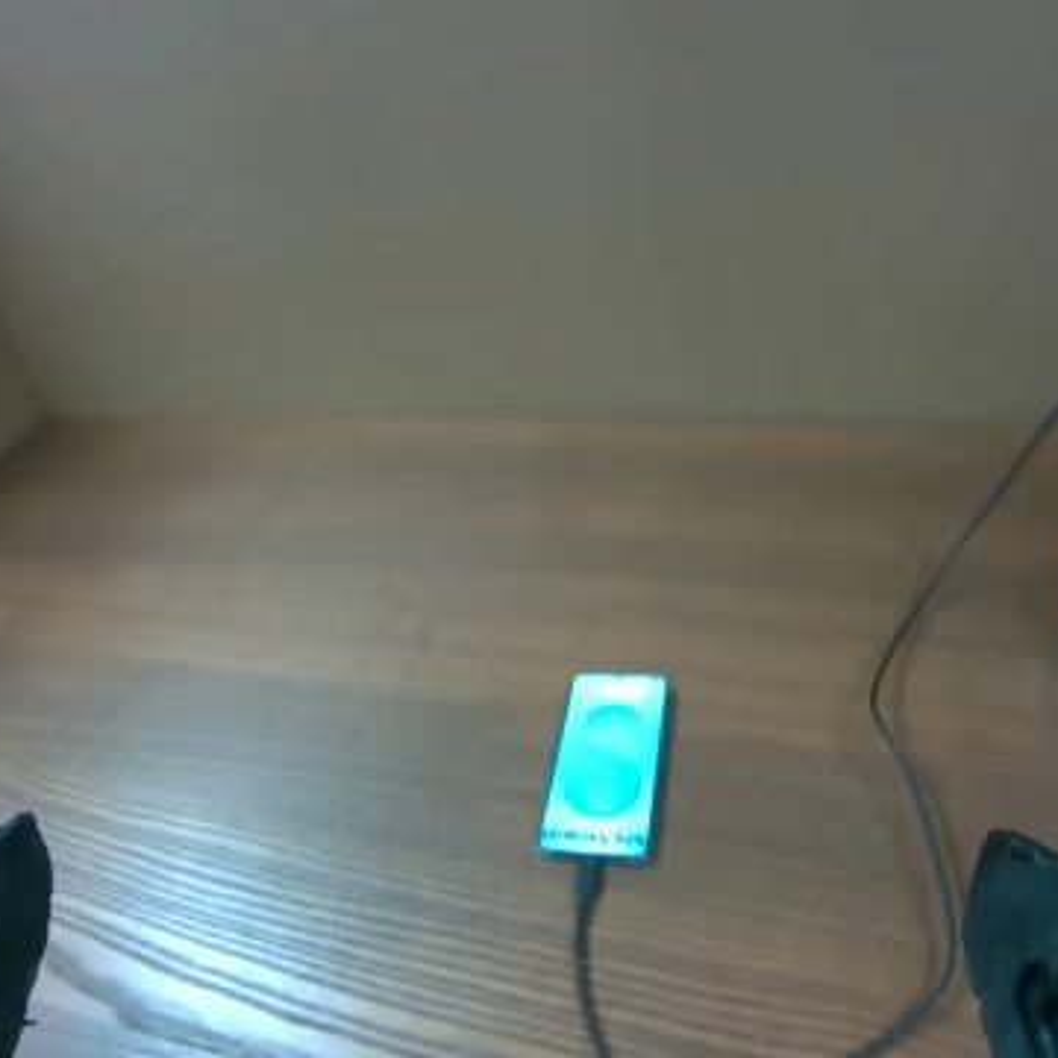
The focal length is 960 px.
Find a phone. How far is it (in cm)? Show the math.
Position in the image: (618, 709)
Edge pixels: (555, 757), (663, 772)
Size in the image = sqrt((663 - 555)^2 + (772 - 757)^2) = 109 px
Actual size: about 7.1 cm
Distance from the camera = focal length * actual size / size in the image = 960 * 7.1 / 109 = 62.5 cm
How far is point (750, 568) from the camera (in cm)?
75.0
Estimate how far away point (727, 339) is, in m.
0.868
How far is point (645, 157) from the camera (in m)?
0.789
